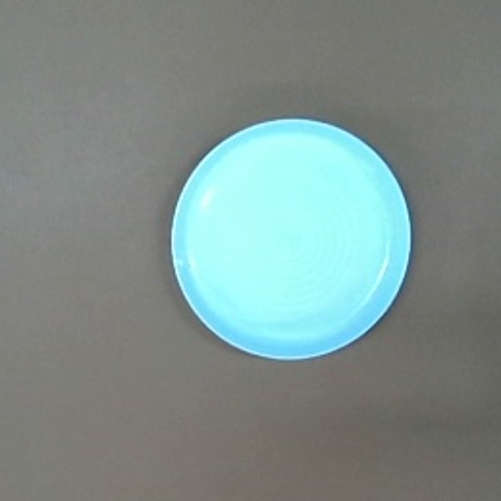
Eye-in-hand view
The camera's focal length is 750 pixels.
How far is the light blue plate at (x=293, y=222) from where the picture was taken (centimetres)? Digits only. 59.0
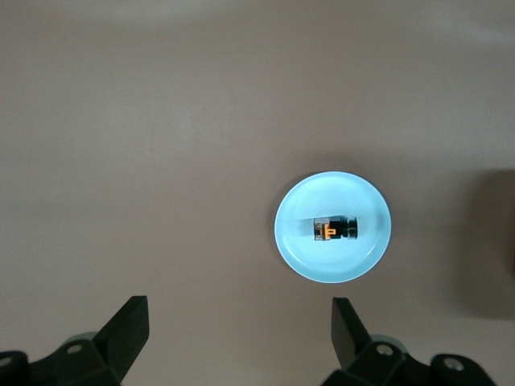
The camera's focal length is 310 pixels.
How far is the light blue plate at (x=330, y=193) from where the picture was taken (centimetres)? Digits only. 50.6
